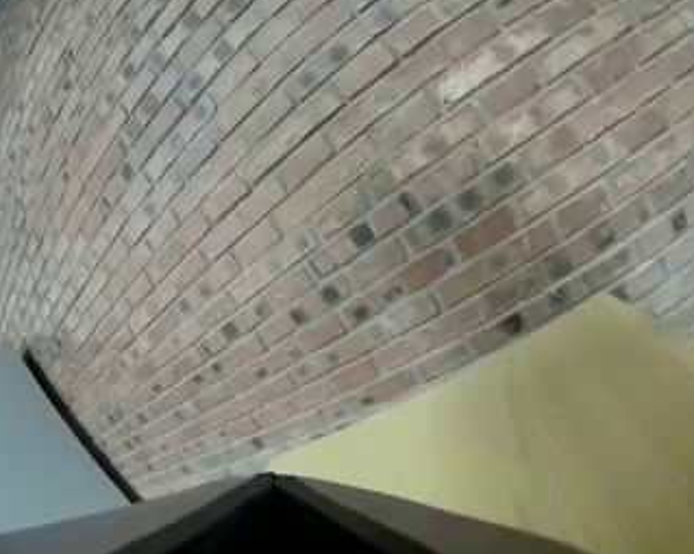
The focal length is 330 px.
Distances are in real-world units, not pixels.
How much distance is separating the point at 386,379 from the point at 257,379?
0.321 meters

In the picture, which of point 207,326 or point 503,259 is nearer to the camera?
point 503,259

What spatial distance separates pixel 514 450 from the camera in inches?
11.17

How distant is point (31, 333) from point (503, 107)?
1721 millimetres

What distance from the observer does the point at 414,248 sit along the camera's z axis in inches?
25.24

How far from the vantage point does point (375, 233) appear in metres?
0.648

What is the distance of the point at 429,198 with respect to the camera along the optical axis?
2.024ft

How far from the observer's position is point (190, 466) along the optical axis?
92.8cm

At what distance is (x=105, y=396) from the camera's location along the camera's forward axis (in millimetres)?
944

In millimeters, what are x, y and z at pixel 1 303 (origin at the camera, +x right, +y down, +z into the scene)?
(-1546, 66, 985)

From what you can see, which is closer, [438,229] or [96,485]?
[438,229]

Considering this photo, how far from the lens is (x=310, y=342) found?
0.728 m

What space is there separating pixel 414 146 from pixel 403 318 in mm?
328

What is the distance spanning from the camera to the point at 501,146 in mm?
573

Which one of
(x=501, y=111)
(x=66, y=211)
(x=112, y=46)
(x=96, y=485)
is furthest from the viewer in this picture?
(x=96, y=485)

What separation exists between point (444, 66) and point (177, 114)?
563 millimetres

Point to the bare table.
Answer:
(662,431)

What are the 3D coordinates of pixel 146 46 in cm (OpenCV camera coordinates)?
(-44.6, -58.0, 62.9)
